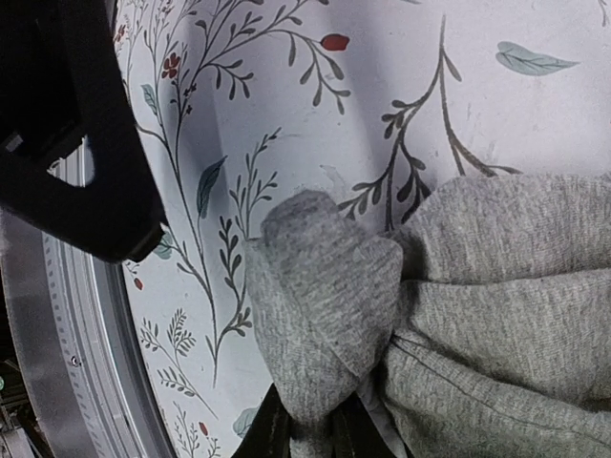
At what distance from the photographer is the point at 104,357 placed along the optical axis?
7.70 inches

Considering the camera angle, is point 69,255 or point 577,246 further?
point 69,255

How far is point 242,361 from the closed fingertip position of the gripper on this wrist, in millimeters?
46

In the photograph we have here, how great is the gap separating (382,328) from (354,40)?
9.4 cm

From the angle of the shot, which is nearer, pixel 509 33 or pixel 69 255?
pixel 509 33

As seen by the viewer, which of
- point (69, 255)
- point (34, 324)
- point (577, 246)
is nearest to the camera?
point (577, 246)

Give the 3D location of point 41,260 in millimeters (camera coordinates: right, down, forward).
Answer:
(-277, 36, 260)

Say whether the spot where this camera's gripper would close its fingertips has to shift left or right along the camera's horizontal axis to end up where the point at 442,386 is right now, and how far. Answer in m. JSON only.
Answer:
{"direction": "right", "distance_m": 0.031}

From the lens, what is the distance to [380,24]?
96 millimetres

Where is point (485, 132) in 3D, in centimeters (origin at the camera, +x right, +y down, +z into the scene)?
(5.2, -2.8, 8.3)

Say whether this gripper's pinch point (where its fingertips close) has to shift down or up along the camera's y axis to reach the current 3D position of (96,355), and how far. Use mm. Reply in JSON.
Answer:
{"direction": "down", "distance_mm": 48}

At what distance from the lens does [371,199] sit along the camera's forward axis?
0.101m

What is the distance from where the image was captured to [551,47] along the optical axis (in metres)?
0.070

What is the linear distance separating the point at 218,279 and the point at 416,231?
0.087 metres

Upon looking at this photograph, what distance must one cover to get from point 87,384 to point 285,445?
26.1cm

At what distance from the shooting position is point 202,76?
0.137 m

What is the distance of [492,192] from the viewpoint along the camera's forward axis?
7.2cm

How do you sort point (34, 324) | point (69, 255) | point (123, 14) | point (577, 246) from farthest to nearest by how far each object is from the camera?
point (34, 324) > point (69, 255) > point (123, 14) > point (577, 246)

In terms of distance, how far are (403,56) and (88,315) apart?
258 millimetres

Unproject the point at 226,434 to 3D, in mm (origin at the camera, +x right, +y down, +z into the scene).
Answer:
(-40, 104, 137)

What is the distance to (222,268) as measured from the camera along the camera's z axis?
13.1 centimetres

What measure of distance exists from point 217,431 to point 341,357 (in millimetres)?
116

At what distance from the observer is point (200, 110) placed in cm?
13.7

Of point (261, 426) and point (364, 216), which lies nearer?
point (261, 426)

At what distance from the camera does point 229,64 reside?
129 millimetres

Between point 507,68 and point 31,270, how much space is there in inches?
17.65

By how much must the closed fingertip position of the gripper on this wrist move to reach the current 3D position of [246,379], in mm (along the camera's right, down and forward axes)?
(-27, 13, 34)
